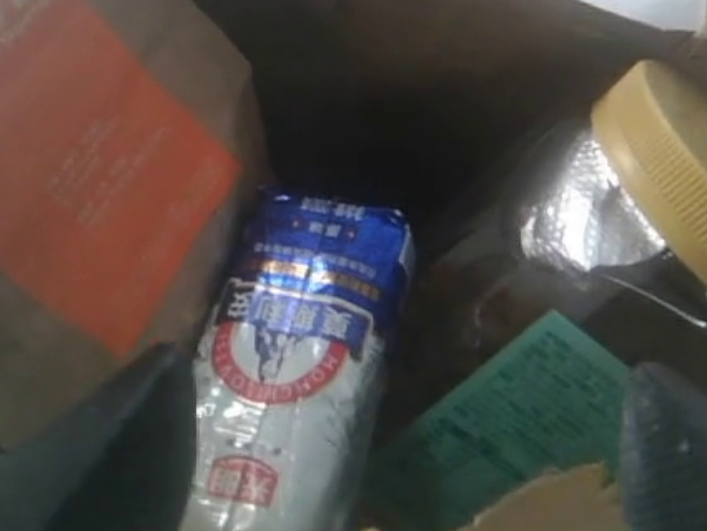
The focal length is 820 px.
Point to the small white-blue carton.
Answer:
(301, 365)

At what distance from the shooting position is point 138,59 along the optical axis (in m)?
0.20

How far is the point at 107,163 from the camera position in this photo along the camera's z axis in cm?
19.2

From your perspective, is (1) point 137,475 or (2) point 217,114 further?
(2) point 217,114

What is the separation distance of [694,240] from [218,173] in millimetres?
121

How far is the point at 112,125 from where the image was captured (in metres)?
0.19

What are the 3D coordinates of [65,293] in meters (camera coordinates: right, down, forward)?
(-0.061, 0.006, 0.181)

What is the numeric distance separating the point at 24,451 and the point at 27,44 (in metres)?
0.11

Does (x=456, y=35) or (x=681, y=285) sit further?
(x=456, y=35)

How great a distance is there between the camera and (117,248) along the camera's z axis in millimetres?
192

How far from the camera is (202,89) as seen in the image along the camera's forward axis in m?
0.22

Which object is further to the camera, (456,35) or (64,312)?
(456,35)

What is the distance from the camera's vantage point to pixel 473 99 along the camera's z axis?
0.26 m

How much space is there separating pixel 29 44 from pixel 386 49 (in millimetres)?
106

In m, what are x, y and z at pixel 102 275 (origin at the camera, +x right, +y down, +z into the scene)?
(-0.056, 0.002, 0.189)

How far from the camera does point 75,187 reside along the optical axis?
0.605 feet

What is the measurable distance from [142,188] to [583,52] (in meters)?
0.13

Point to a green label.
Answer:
(509,413)

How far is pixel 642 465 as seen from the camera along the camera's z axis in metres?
0.11
